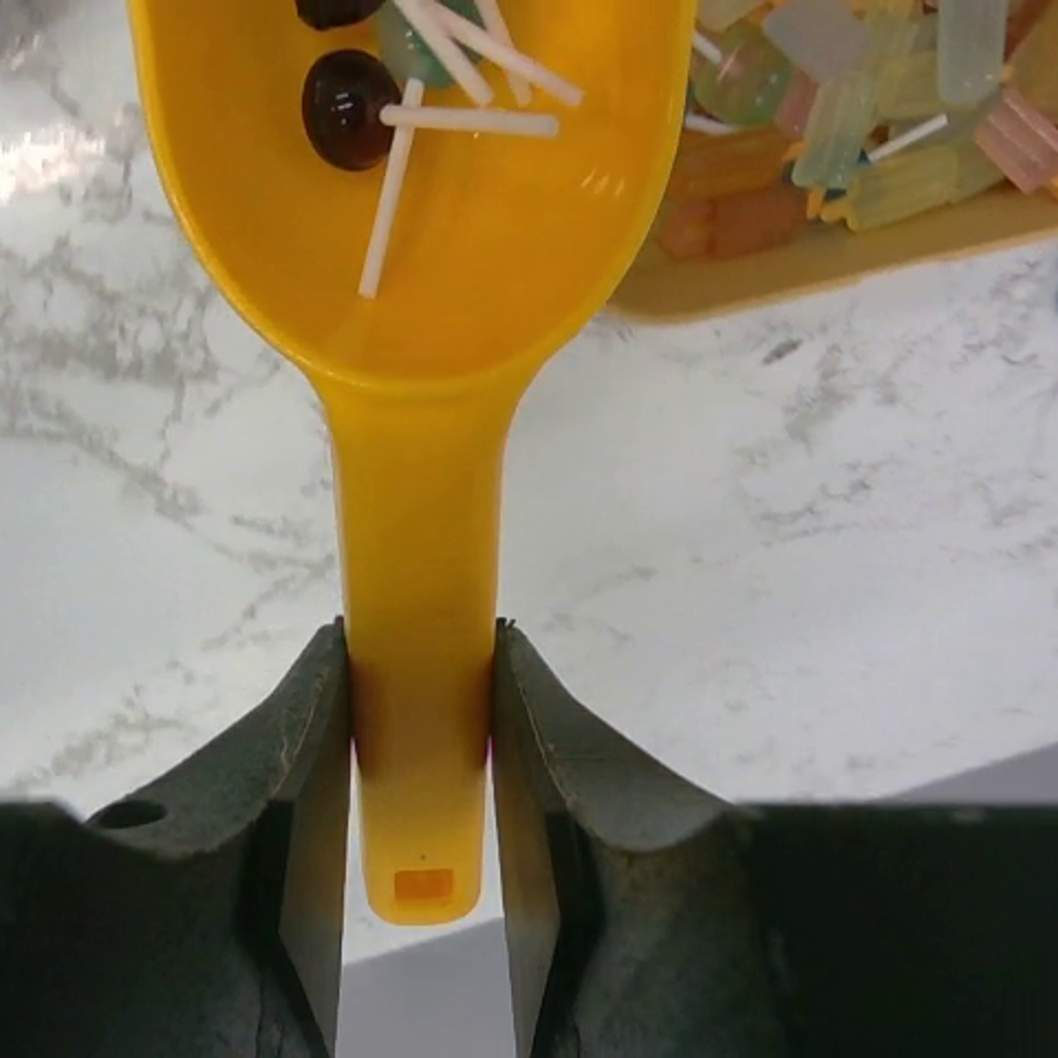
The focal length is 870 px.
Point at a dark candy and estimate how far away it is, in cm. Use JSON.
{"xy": [347, 89], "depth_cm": 9.8}
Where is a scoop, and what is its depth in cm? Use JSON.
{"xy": [519, 232], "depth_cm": 10.3}
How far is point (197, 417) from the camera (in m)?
0.250
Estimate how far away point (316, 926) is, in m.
0.091
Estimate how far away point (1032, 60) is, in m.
0.219
